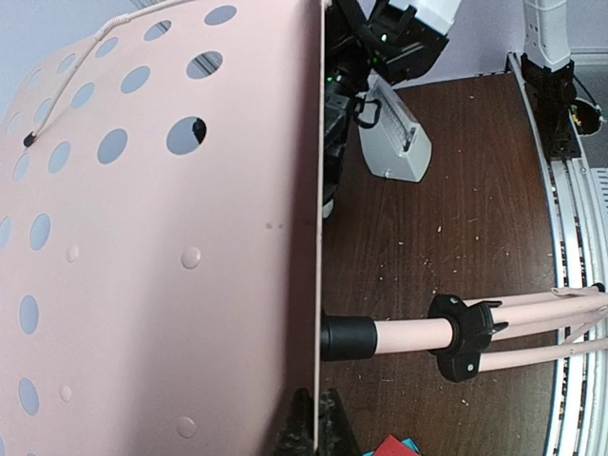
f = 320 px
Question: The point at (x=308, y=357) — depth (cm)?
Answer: 10.6 cm

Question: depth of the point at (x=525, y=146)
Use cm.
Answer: 46.5 cm

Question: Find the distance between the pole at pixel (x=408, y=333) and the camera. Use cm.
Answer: 16.2 cm

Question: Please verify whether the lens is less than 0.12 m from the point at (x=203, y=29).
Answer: No

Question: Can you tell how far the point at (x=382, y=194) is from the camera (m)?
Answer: 0.575 m

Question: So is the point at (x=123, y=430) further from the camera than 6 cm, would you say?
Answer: Yes

